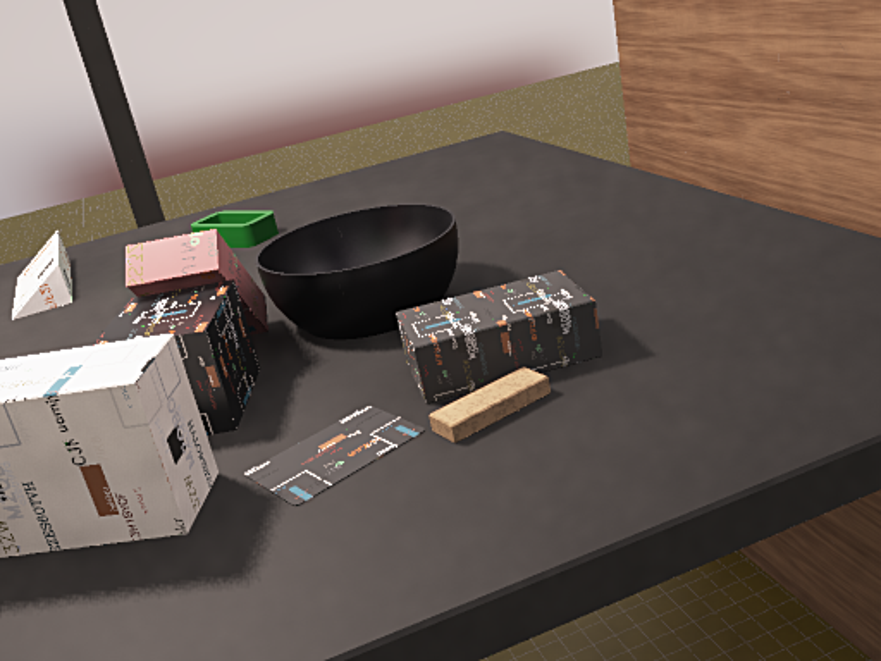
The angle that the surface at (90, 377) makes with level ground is 0°.
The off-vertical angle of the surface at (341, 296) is 9°.
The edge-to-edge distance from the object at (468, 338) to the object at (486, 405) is 0.7 cm.
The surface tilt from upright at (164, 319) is 90°.
